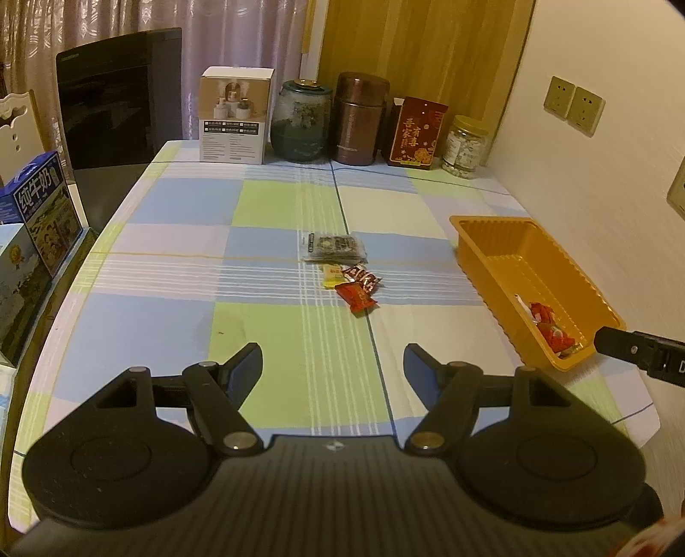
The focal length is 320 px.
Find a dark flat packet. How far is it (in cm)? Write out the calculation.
Position in the image: (336, 247)
Opposite edges: (300, 246), (364, 250)
Size in pixels = √((364 − 300)² + (250 − 246)²) = 64 px
Real size ≈ 8.9 cm
Depth = focal length × real size / size in pixels = 320 × 8.9 / 64 = 44.5 cm
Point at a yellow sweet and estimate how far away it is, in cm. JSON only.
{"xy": [333, 277], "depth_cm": 40.1}
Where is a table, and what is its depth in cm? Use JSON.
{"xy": [171, 206], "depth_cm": 47.1}
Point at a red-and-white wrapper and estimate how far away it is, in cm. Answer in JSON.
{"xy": [364, 279], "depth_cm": 40.0}
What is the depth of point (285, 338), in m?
0.333
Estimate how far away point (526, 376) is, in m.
0.082
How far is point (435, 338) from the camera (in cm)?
35.9
